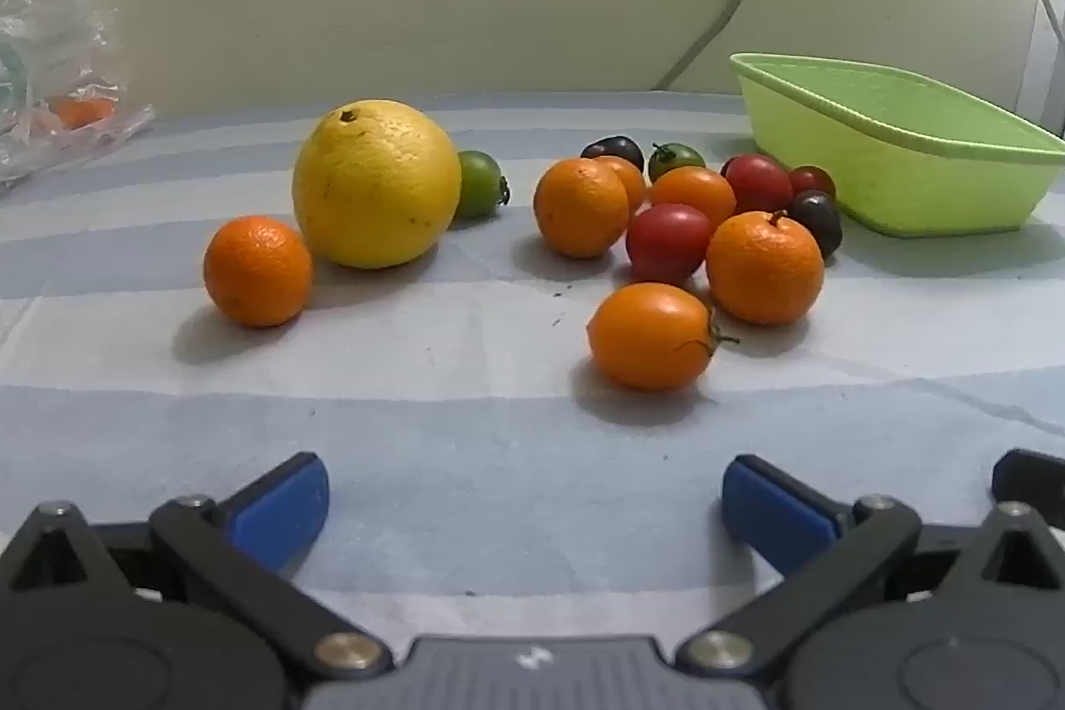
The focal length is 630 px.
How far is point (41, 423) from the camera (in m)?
0.165
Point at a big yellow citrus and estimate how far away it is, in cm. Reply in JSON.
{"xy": [377, 184], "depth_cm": 21.2}
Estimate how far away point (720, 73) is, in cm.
50.8
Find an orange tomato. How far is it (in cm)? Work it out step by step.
Pixel: (652, 336)
Edges: (587, 338), (713, 338)
Size in pixels = 713 - 587 = 126 px
Actual size ≈ 3.6 cm
Depth = focal length · actual size / size in pixels = 630 · 3.6 / 126 = 18.0 cm
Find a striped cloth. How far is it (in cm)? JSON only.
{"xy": [434, 429], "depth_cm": 17.3}
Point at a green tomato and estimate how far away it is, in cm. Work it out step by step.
Pixel: (481, 184)
Edges: (482, 152), (482, 215)
Size in pixels = 215 - 152 = 63 px
Actual size ≈ 2.7 cm
Depth = focal length · actual size / size in pixels = 630 · 2.7 / 63 = 27.0 cm
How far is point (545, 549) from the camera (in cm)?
14.2
